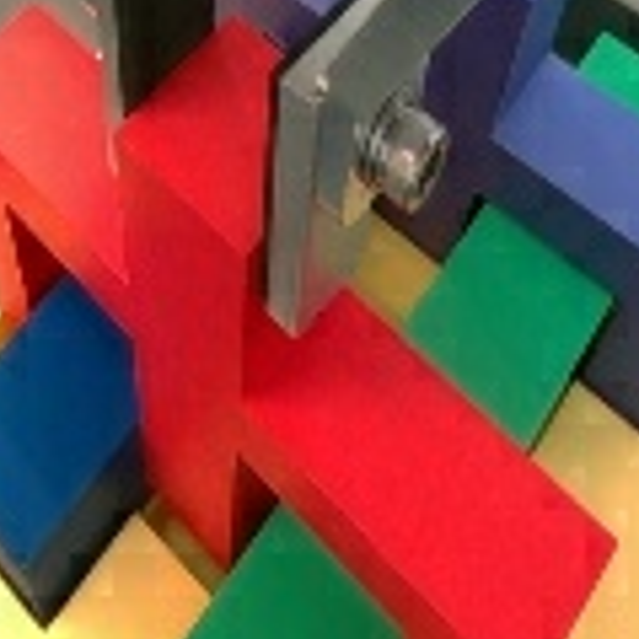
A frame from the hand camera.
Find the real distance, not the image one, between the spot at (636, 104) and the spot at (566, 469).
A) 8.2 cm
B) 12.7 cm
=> A
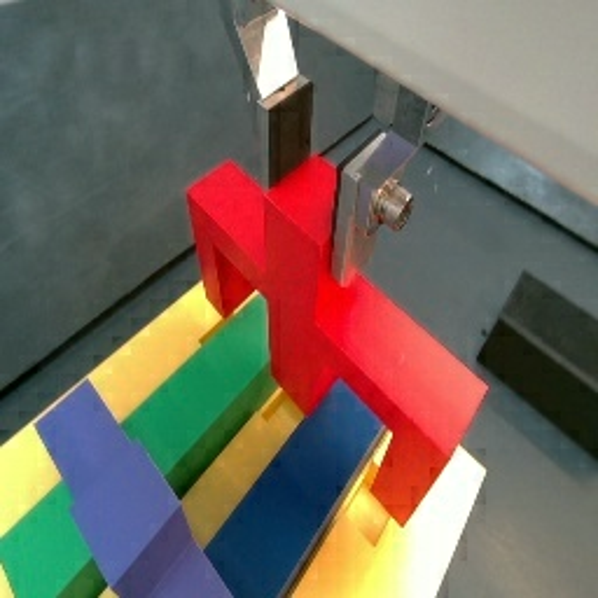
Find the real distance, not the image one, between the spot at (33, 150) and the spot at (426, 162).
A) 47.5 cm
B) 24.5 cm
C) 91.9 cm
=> A
